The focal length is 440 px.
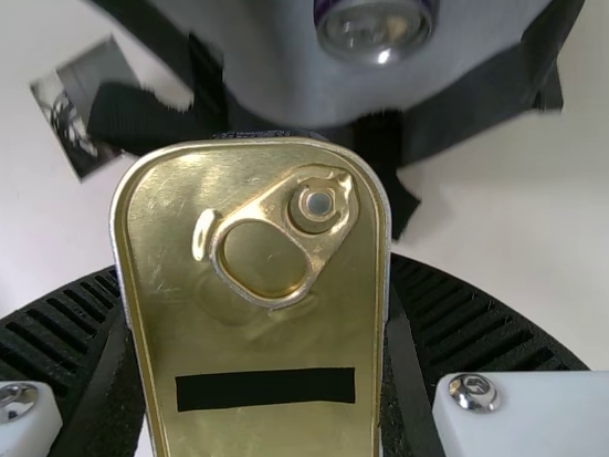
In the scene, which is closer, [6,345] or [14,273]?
[6,345]

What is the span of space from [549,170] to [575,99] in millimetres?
43

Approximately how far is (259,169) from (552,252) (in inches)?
8.13

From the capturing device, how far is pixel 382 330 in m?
0.089

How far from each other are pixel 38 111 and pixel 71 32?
2.04 inches

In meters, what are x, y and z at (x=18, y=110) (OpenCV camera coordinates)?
(-0.173, -0.072, 0.259)

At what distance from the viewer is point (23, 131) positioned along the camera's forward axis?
0.258 meters

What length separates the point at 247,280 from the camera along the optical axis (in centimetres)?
8.6

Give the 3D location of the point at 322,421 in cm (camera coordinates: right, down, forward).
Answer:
(0.4, 4.2, 9.3)

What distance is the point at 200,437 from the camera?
0.092 m

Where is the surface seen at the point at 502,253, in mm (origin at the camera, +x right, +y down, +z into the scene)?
(106, 14, 233)

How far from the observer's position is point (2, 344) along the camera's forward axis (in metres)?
0.077

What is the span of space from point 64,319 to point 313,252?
0.169 ft

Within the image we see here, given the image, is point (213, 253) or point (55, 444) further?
point (213, 253)

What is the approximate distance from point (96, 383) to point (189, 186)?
39 millimetres

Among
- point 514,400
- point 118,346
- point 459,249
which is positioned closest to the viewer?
point 514,400

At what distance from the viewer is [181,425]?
0.092m

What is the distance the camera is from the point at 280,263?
0.280ft

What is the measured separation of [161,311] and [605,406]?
7.6 centimetres

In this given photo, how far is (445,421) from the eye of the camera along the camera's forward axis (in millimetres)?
62

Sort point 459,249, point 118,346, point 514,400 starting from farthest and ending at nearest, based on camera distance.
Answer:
point 459,249
point 118,346
point 514,400

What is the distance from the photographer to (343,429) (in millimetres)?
93

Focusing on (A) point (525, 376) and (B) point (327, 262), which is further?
(B) point (327, 262)
